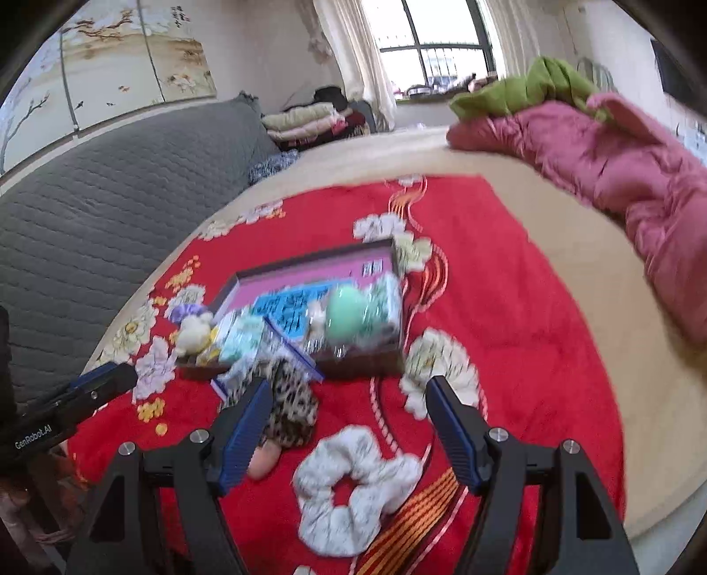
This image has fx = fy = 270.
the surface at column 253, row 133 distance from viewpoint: 137.1cm.
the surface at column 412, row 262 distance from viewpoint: 38.5cm.
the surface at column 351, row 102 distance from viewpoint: 198.6cm.
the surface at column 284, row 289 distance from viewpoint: 43.2cm.
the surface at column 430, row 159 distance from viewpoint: 81.6cm.
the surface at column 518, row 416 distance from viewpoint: 18.9cm.
